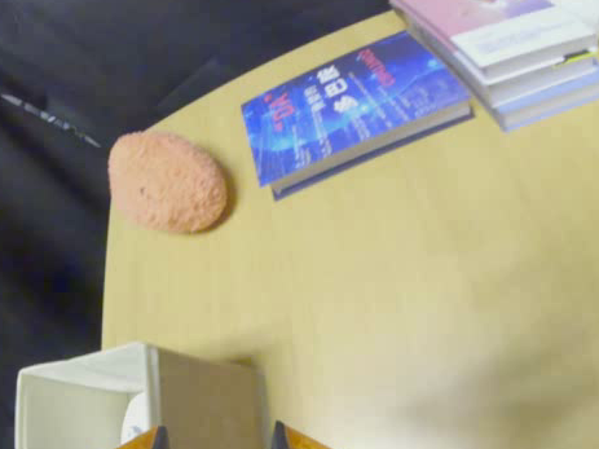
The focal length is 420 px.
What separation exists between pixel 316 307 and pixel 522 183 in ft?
0.864

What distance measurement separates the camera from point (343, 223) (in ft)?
1.519

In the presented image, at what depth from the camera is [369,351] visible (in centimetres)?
38.4

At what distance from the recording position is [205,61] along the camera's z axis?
2.464 ft

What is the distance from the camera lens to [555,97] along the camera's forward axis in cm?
38.8

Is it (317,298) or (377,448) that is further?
(317,298)

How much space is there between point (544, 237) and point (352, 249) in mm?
201

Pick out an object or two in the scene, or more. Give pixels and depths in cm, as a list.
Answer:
- counter [520,313]: 33.9 cm

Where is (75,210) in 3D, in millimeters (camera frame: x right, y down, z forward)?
(-440, -43, 760)

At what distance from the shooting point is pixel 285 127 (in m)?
0.523

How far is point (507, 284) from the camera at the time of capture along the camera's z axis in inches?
14.08

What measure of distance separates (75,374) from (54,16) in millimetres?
689

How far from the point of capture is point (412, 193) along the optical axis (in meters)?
0.443

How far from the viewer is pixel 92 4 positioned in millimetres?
590

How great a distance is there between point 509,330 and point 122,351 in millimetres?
330

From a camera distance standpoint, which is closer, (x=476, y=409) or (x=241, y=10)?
(x=476, y=409)

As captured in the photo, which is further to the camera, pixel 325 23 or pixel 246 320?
pixel 325 23

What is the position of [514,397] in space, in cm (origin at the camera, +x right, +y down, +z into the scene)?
(19.4, 15.9, 30.4)
